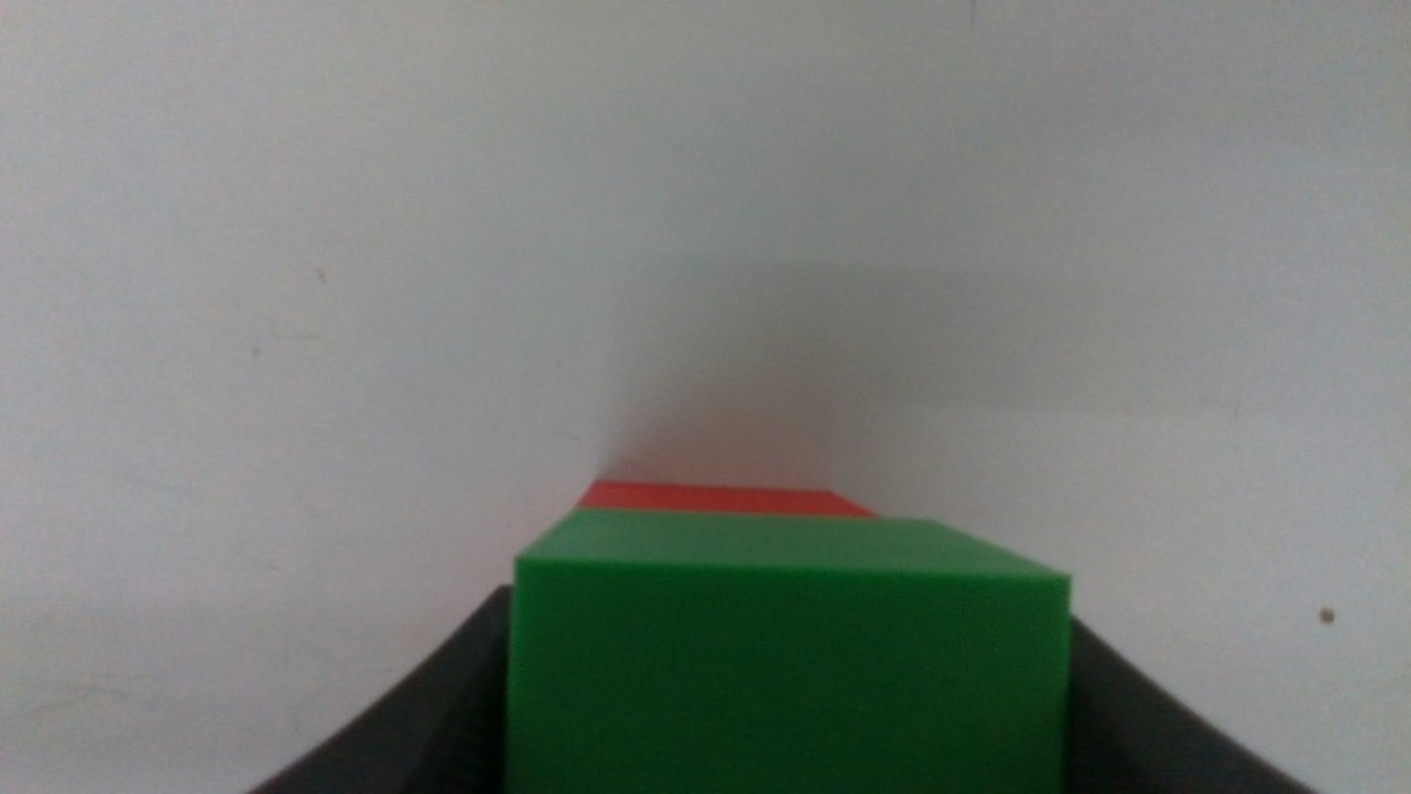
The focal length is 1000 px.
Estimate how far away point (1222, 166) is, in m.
0.21
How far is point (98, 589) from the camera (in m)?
0.20
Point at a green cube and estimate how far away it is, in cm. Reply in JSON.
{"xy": [788, 649], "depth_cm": 9.6}
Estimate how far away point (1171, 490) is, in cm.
20.7
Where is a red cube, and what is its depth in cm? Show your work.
Location: (728, 497)
Endpoints: (585, 494), (854, 502)
Size in pixels = sqrt((854 - 585)^2 + (502 - 494)^2) = 269 px
Real size ≈ 5.4 cm
Distance from the camera = focal length * real size / size in pixels = 1000 * 5.4 / 269 = 20.1 cm
